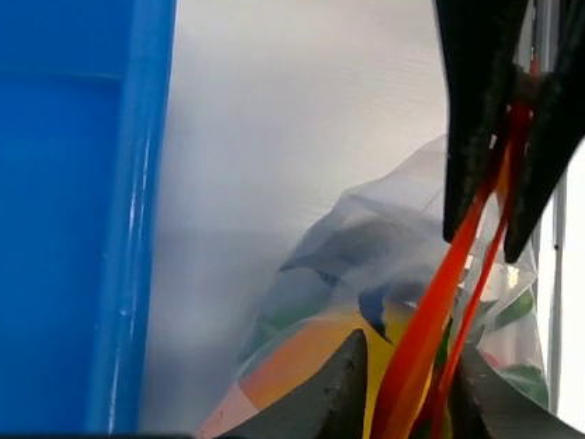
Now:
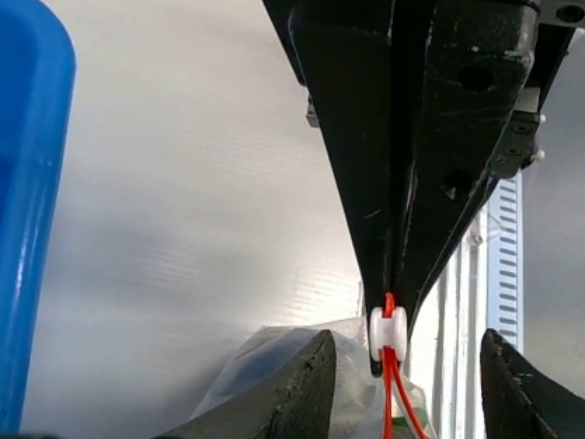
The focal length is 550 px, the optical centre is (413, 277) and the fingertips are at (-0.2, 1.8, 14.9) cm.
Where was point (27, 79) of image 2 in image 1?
out of view
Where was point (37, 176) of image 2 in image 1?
[147, 80]
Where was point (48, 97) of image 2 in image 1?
out of view
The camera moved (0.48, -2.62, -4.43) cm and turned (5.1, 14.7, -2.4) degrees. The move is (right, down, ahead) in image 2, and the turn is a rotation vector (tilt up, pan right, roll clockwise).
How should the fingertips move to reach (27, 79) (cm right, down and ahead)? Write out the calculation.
In image 1: out of view, so can't triangulate
Depth by eye ~ 26.8 cm
Right of the camera ~ -19.1 cm
Down from the camera ~ -9.8 cm
Offset = (right, down, depth) - fingertips = (-19.1, -9.8, 26.8) - (-0.2, 1.8, 14.9) = (-18.9, -11.6, 11.9) cm
Would the fingertips close on that exact spot? no
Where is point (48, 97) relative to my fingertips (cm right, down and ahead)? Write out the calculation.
In image 1: out of view, so can't triangulate
Depth by eye ~ 25.8 cm
Right of the camera ~ -17.4 cm
Down from the camera ~ -8.6 cm
Offset = (right, down, depth) - fingertips = (-17.4, -8.6, 25.8) - (-0.2, 1.8, 14.9) = (-17.2, -10.4, 10.9) cm
Would the fingertips close on that exact spot? no
